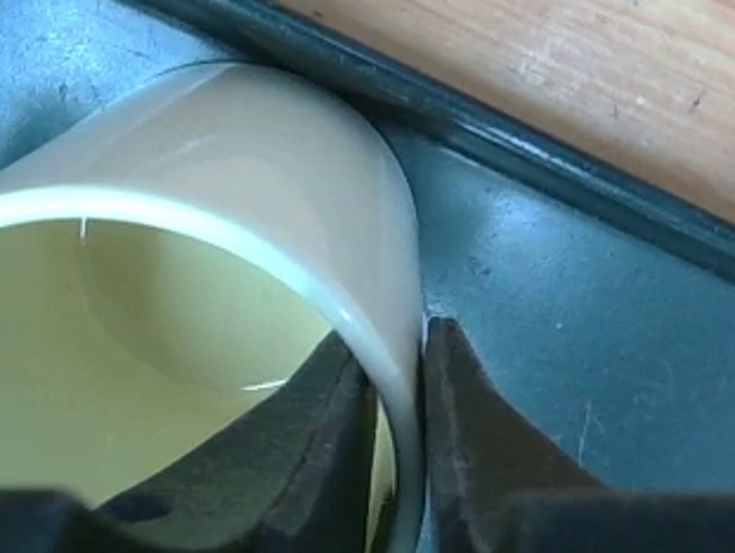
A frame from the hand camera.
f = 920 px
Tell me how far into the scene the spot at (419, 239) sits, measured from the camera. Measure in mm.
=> 209 millimetres
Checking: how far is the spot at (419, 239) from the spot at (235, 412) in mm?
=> 55 millimetres
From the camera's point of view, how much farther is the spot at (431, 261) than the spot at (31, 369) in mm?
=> 40 millimetres
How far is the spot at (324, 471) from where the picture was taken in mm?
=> 89 millimetres
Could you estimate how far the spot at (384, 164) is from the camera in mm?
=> 190 millimetres
